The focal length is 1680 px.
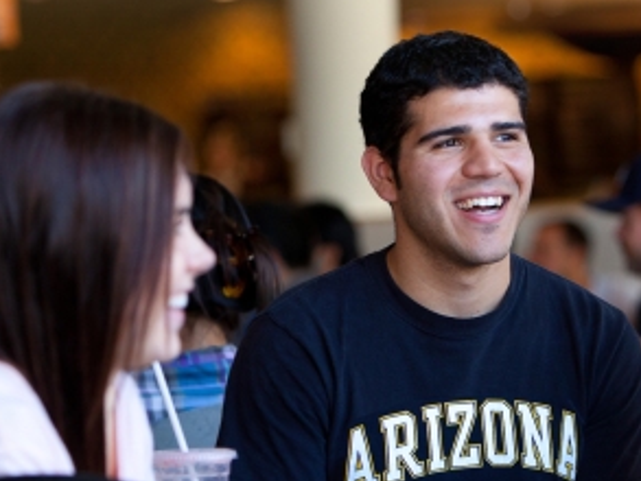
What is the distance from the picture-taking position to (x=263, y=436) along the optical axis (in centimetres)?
248

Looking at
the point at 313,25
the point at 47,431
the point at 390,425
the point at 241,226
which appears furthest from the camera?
the point at 313,25

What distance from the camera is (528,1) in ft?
43.5

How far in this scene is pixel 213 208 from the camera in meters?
3.13

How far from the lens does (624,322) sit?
2.61 meters

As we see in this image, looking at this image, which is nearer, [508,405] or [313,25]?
[508,405]

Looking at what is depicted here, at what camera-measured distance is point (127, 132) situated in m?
1.54

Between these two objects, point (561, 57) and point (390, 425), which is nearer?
point (390, 425)

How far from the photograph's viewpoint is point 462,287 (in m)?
2.53

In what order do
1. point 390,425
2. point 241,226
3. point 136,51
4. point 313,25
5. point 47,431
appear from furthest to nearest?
1. point 136,51
2. point 313,25
3. point 241,226
4. point 390,425
5. point 47,431

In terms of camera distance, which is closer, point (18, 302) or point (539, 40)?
point (18, 302)

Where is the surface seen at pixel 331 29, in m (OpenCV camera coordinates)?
(0.05, -1.00, 7.97)

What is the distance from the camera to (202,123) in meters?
14.8

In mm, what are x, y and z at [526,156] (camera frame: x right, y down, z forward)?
(313, -128, 2566)

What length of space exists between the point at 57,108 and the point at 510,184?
1.12m

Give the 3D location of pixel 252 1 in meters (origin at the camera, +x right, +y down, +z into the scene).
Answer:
(-0.56, -1.97, 13.85)

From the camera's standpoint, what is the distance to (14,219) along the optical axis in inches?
59.5

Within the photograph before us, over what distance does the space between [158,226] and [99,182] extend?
0.07 metres

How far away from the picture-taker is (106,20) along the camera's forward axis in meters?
14.2

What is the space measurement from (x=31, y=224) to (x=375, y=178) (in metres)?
1.23

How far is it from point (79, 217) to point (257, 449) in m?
1.03

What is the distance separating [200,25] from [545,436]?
12105 millimetres

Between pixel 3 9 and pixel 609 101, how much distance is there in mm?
7331
